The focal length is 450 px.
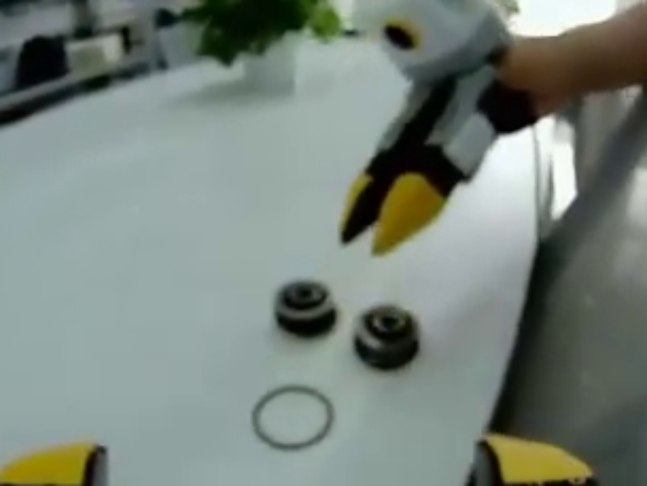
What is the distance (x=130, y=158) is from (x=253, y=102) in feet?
1.072

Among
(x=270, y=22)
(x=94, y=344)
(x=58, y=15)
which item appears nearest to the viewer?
(x=94, y=344)

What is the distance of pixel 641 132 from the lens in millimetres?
292

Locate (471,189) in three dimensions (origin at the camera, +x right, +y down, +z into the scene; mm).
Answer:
(169, -59, 490)

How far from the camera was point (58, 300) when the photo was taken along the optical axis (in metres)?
0.330

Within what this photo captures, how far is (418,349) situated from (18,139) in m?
0.950

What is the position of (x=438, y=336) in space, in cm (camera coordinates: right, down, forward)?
(7.8, 6.3, 29.5)

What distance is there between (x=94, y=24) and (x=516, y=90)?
9.819 feet

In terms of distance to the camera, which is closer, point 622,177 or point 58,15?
point 622,177

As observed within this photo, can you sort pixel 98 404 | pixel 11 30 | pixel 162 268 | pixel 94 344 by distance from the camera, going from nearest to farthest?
pixel 98 404
pixel 94 344
pixel 162 268
pixel 11 30

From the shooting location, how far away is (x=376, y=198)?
0.987 ft

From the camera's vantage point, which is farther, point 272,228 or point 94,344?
point 272,228

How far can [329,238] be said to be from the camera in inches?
16.04

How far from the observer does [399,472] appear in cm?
20.9

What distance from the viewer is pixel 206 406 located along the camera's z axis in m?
0.247

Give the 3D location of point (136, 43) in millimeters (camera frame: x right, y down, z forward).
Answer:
(-1240, -1358, 2652)

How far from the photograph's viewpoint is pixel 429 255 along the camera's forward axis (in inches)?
14.95

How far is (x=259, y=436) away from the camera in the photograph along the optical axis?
229mm

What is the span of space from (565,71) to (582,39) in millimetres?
32

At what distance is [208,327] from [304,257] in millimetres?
110

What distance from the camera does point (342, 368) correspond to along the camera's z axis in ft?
0.897

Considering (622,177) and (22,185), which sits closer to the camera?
(622,177)

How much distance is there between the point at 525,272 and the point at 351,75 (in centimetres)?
85.5
